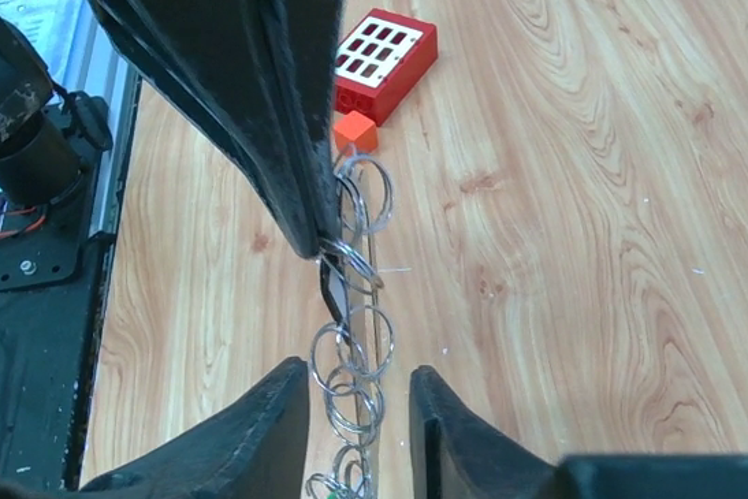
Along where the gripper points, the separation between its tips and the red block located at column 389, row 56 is 37.8 centimetres.
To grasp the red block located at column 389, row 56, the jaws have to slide right.
